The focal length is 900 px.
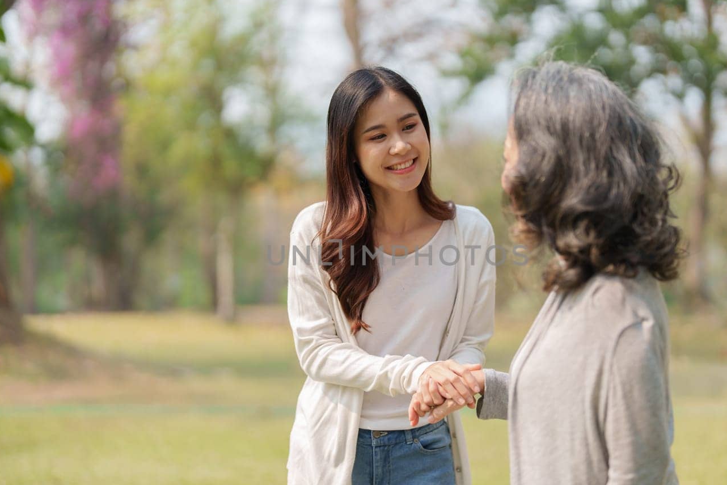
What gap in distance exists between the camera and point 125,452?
4983 millimetres

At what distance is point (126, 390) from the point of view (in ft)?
22.9

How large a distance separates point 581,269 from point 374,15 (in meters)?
12.8

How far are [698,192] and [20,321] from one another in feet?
31.3

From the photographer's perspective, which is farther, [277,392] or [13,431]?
[277,392]

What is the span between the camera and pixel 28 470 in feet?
14.9

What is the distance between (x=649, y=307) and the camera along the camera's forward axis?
4.15 ft

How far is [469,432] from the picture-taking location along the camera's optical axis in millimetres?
5405

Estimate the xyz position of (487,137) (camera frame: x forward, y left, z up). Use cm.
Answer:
(1493, -207, 175)

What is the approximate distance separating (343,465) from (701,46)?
10.5m

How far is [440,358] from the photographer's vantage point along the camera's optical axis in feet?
6.16

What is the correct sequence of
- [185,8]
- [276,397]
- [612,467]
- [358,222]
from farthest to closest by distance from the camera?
1. [185,8]
2. [276,397]
3. [358,222]
4. [612,467]

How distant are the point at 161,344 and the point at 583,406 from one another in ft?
33.2

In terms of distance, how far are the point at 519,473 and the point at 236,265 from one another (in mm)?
21933

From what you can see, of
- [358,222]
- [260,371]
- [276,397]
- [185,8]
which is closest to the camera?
[358,222]

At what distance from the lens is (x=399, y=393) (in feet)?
5.68

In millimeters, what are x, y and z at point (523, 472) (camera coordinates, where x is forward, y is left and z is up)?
(1355, -244, -350)

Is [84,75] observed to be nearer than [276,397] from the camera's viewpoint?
No

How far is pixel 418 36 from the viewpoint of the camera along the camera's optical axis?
44.1 feet

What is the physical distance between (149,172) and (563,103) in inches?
717

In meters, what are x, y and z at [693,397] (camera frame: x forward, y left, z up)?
(6.45, -2.41, -1.13)

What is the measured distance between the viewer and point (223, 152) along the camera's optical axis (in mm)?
13947

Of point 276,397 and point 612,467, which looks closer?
point 612,467
